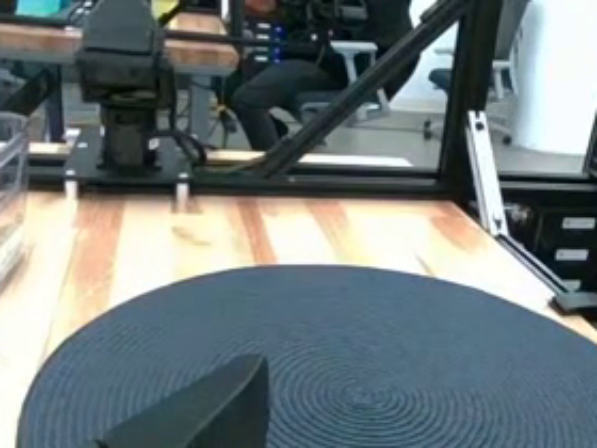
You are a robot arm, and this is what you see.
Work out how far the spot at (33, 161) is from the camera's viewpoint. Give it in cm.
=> 77.1 cm.
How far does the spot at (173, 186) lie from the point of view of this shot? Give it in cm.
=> 74.7 cm.
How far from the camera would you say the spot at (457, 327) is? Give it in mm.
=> 499 mm.
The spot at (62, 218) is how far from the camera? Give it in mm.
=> 660 mm.
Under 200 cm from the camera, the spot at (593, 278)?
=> Yes.
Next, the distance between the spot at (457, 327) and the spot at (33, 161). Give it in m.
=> 0.499 m.
